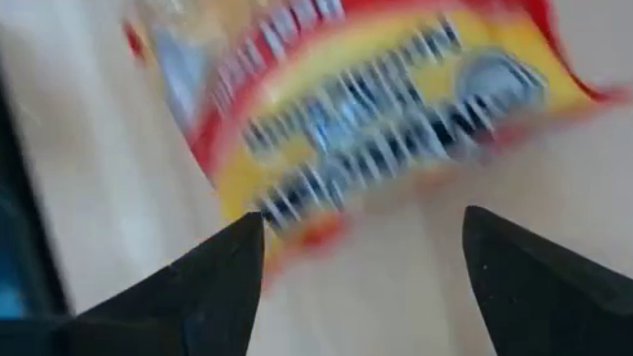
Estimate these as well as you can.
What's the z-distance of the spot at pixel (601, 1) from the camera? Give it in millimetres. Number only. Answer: 131
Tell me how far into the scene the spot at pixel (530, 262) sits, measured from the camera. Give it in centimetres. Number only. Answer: 7.8
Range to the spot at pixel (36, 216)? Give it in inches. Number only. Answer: 8.1
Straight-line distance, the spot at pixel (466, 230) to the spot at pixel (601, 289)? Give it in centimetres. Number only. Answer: 4.2
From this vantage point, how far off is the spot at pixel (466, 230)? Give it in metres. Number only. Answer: 0.106
